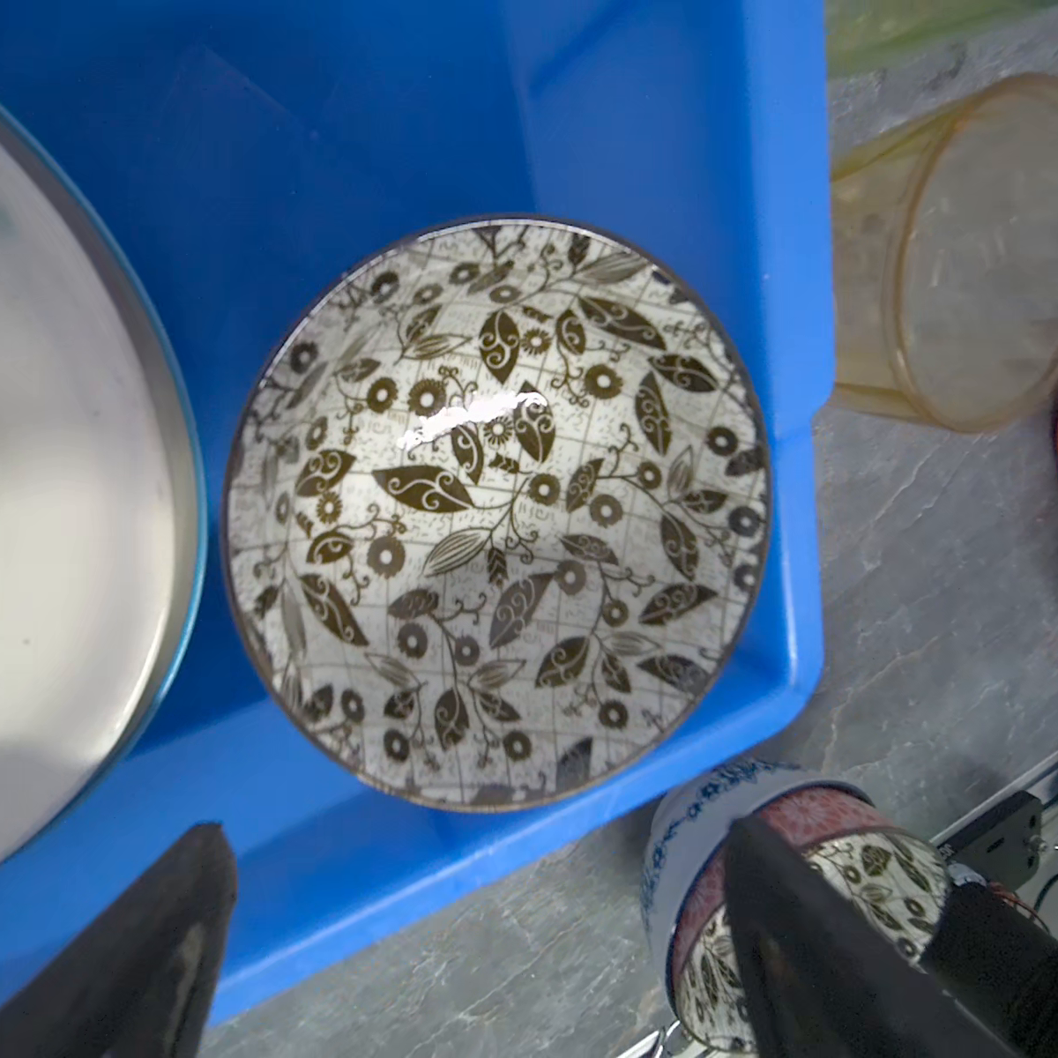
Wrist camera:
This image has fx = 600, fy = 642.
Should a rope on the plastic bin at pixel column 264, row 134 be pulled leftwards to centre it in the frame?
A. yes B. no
B
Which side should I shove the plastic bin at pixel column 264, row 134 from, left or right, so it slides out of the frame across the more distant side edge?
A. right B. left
B
